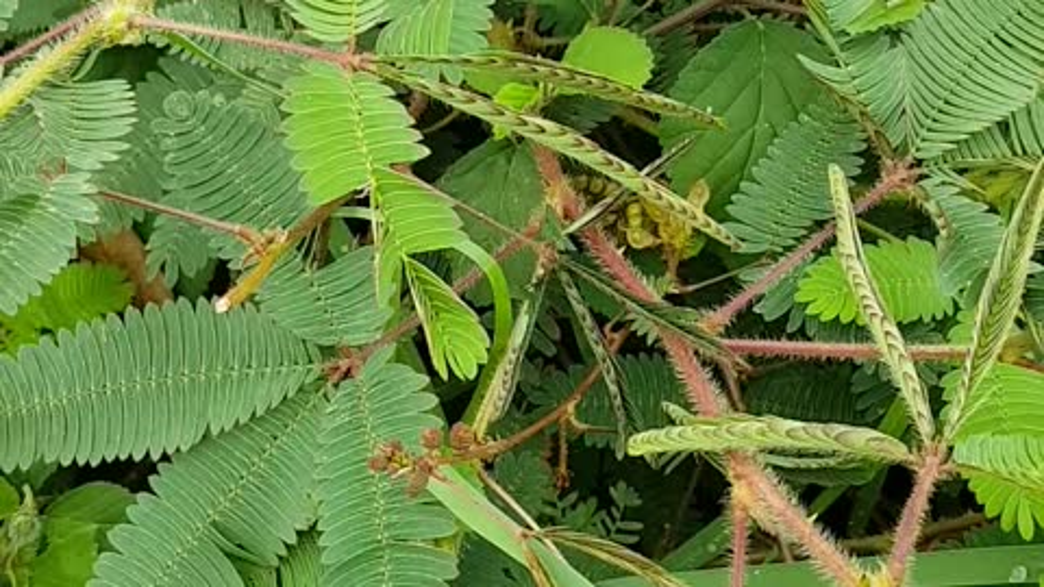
depth to the green leaflet near (570, 151) ... 35 cm.
the thorny stem near (836, 351) z-depth ... 38 cm.
nearer of the spot at (92, 133) and the spot at (670, 42) ... The spot at (92, 133).
